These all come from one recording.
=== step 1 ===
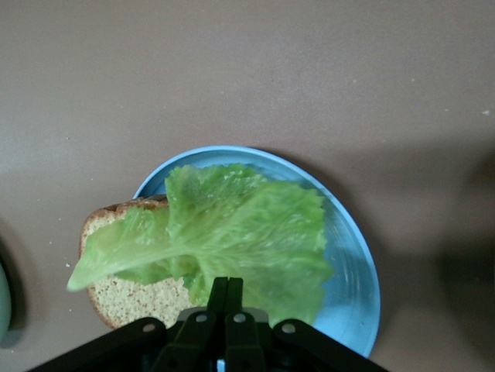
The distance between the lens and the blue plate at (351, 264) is 18.8 cm.
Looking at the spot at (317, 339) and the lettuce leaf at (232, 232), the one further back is the lettuce leaf at (232, 232).
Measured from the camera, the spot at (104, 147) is 27.2 cm away.
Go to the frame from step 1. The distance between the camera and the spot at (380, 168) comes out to 18.7 cm.
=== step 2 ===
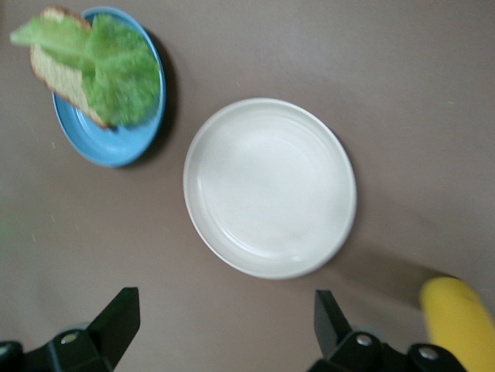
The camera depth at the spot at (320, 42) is 30.4 cm.
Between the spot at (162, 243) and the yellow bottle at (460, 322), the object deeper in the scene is the spot at (162, 243).
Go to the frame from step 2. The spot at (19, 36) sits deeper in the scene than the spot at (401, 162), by 7.4 cm.
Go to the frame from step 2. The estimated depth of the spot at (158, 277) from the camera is 44.4 cm.
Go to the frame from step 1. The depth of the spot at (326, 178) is 20.1 cm.
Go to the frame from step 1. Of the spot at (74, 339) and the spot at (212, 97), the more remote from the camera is the spot at (74, 339).
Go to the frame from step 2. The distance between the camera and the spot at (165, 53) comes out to 38.0 cm.
